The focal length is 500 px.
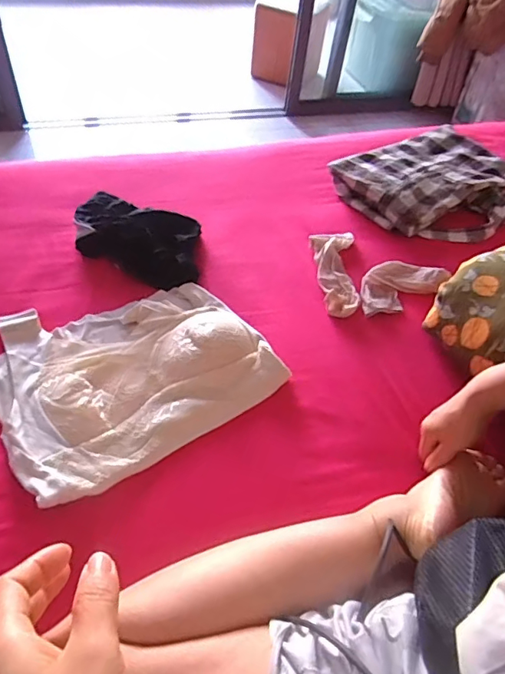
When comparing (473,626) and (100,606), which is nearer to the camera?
(100,606)

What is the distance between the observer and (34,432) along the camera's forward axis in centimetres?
54.8

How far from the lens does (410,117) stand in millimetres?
2113

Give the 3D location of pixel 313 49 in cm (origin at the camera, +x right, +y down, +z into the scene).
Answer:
(28.3, -133.6, 231.5)

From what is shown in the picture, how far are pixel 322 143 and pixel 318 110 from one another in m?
1.10

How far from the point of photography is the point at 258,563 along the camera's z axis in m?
0.44

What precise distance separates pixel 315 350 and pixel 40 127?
160.5cm

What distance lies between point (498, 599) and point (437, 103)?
2.15m

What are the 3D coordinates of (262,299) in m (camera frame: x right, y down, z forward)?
(0.015, -0.056, 0.735)

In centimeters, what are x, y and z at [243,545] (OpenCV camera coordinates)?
(-0.8, 19.1, 45.9)

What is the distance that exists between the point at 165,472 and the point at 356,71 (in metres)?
2.26

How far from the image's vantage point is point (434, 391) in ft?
2.08

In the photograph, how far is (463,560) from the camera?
40.2 centimetres

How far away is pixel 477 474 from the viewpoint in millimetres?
582

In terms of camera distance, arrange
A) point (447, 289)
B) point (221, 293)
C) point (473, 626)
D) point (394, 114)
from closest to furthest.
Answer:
point (473, 626) < point (447, 289) < point (221, 293) < point (394, 114)

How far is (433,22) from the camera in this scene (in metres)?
1.82

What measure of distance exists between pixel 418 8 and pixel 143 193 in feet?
5.72

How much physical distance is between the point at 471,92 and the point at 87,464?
192.5 centimetres

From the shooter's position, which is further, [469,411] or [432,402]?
[432,402]

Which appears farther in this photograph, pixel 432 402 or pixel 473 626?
pixel 432 402

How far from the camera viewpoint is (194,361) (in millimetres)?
622

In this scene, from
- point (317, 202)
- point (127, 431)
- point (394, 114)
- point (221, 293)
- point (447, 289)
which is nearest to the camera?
point (127, 431)

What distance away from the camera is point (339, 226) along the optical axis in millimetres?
849
